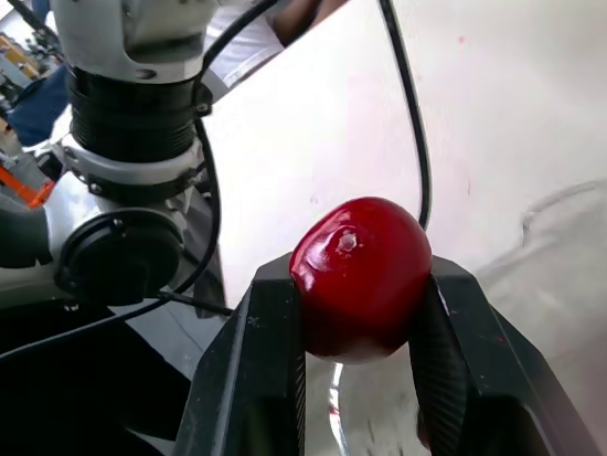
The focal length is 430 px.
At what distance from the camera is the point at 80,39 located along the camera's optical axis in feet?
0.584

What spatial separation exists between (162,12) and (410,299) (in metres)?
0.155

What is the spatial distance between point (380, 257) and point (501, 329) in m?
0.022

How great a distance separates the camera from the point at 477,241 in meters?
0.258

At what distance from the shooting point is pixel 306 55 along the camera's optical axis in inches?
23.85

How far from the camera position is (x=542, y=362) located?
0.060 metres

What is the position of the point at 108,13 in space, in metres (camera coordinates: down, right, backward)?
(-0.083, -0.076, -0.169)

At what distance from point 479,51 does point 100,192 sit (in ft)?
1.090

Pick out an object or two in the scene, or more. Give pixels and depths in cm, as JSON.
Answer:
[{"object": "cherry", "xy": [360, 275], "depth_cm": 7.3}]

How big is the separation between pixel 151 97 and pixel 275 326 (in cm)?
16.5

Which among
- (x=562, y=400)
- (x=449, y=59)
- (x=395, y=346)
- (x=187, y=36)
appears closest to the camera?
(x=562, y=400)

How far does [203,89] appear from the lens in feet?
0.714

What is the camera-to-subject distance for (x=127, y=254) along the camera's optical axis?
0.229 meters

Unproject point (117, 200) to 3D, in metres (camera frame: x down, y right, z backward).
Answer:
(-0.014, -0.096, -0.225)

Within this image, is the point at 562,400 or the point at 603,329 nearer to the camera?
the point at 562,400

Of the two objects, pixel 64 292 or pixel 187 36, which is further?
pixel 64 292

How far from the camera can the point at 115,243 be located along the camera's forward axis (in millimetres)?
222

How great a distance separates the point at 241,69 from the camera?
2.852 ft
